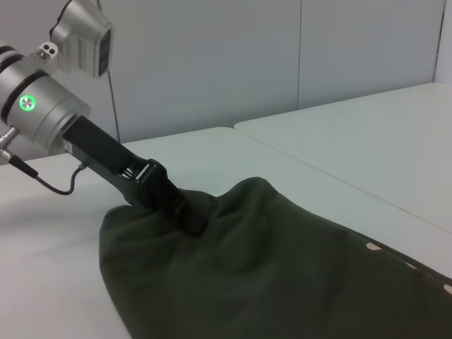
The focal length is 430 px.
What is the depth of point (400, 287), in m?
0.357
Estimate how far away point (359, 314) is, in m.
0.331
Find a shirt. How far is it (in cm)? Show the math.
Pixel: (282, 283)
Edges: (99, 258), (400, 258)
Span in the image = 400 − 99 = 301 px
True span ≈ 28.0 cm
Distance from the camera = focal length × true span ÷ span in the image = 430 × 28.0 ÷ 301 = 40.0 cm
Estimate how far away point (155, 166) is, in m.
0.453
